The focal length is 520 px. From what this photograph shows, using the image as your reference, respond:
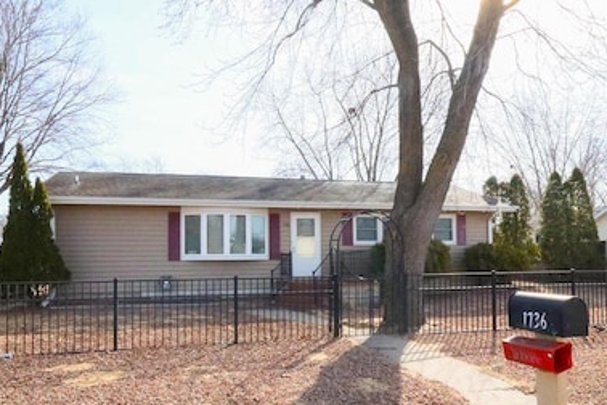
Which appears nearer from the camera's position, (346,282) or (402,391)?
(402,391)

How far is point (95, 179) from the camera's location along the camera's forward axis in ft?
54.7

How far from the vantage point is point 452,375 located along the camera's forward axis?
618 centimetres

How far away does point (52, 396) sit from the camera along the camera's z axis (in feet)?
16.8

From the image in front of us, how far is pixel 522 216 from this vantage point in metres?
20.3

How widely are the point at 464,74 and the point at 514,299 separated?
7.13 m

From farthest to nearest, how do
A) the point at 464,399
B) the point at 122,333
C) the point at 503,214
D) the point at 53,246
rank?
the point at 503,214 → the point at 53,246 → the point at 122,333 → the point at 464,399

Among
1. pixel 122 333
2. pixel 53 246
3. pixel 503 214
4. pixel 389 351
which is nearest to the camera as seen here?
pixel 389 351

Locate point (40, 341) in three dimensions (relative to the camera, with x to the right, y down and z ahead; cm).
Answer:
(-407, 216, 785)

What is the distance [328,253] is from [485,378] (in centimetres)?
1041

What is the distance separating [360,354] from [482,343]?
223 centimetres

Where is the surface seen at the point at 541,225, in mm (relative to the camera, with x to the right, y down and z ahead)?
(9628, 1001, 21113)

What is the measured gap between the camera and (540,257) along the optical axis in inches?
798

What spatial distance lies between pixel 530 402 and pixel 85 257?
12870 millimetres

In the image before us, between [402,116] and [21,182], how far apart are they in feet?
32.4

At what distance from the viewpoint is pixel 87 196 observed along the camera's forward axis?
14.5m

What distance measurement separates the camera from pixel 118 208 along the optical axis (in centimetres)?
1505

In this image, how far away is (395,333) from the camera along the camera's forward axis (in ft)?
30.0

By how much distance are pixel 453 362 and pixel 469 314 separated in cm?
496

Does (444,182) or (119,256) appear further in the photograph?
(119,256)

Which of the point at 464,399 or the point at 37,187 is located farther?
the point at 37,187

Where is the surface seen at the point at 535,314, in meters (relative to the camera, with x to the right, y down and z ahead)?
(1.63, 0.79, 3.61)

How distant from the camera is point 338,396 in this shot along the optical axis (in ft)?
17.0
